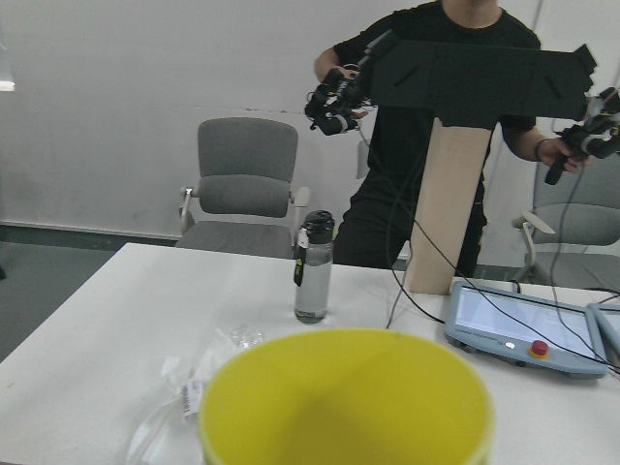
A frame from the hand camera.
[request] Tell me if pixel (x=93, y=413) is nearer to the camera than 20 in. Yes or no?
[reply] no
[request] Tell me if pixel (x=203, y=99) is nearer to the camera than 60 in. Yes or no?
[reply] no
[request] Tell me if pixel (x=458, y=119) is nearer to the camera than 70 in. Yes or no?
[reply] yes
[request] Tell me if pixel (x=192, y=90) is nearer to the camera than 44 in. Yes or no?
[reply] no
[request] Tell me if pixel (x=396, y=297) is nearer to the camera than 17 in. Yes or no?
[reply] no
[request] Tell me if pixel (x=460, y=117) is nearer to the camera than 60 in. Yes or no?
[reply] yes
